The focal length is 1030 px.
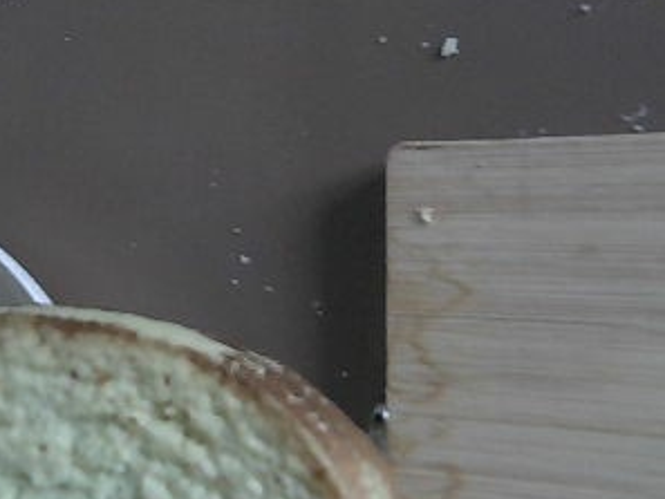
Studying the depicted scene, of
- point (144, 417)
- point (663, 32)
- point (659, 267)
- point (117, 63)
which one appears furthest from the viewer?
point (117, 63)

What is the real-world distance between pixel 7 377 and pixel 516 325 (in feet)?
0.397

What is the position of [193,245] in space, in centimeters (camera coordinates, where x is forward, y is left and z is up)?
(28.8, 3.9, 0.1)

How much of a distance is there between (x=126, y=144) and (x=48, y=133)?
0.029m

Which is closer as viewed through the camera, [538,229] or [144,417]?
[144,417]

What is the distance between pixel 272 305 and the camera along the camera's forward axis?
279 millimetres

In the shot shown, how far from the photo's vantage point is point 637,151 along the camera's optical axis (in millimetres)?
231

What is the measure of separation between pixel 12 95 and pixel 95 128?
0.110 feet

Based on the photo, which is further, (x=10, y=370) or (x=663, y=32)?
(x=663, y=32)

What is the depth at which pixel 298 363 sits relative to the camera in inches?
10.81

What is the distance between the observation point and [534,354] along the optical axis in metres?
0.235

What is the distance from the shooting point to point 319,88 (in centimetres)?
27.7

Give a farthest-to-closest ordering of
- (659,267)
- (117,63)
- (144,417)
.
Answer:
(117,63)
(659,267)
(144,417)

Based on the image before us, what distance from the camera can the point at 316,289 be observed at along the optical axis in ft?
0.899

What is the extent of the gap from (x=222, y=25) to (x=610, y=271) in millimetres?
126

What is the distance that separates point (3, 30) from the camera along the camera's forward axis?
315 millimetres

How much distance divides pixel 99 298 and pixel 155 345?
15.0 cm

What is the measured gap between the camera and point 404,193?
248 mm

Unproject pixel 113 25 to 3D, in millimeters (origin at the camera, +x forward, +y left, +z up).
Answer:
(301, 65, 67)

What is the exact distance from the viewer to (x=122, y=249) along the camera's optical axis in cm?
29.6

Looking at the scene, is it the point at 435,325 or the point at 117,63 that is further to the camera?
the point at 117,63

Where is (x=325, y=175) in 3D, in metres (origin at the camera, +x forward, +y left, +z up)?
(0.275, 0.002, 0.020)

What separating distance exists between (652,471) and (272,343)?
0.100 meters
